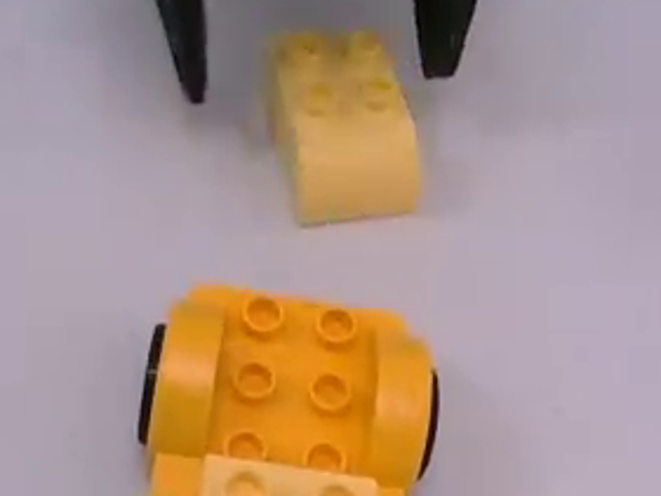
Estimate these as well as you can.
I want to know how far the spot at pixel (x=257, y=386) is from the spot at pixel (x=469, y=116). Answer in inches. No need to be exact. Just about 5 inches.
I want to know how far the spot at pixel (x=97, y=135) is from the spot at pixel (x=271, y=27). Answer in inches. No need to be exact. Just about 3 inches.
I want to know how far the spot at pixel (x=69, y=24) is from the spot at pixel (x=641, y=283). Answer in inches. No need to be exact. Just about 7 inches.
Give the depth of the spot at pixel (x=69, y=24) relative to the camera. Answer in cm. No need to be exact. The camera is 27 centimetres from the spot at pixel (x=69, y=24).
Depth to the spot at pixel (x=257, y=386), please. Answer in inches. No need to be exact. Approximately 8 inches.
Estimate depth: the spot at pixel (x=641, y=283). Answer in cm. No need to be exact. It's roughly 25 centimetres from the lens.
